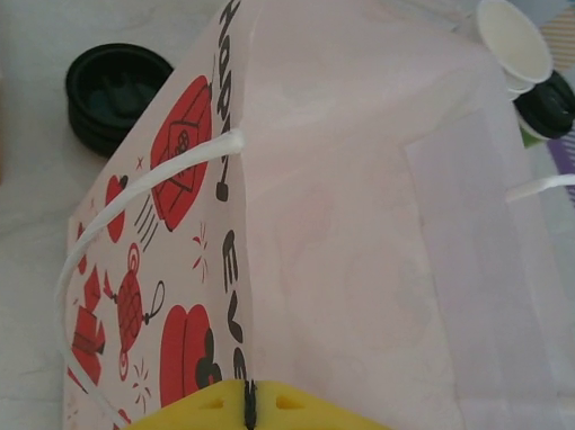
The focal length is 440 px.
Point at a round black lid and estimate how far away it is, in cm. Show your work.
Location: (114, 79)
Edge pixels: (75, 133), (137, 46)
Size in the image = √((137 - 75)² + (133 - 46)²) = 107 px
Real size ≈ 8.9 cm
Depth = focal length · real size / size in the image = 440 · 8.9 / 107 = 36.6 cm
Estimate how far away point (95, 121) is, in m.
0.339
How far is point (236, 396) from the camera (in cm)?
8.1
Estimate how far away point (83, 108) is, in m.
0.337
